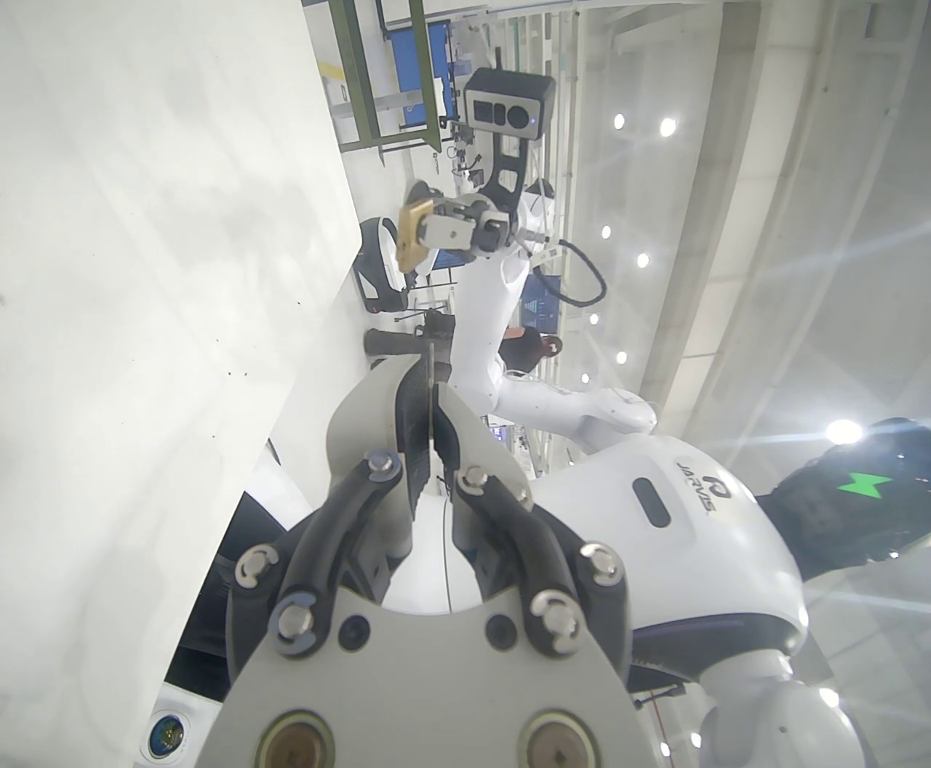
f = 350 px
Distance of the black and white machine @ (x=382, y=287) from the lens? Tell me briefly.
Roughly 2.677 meters from the viewpoint.
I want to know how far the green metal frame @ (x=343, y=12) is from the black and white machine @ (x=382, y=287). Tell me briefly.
Around 1.577 meters, point to point.
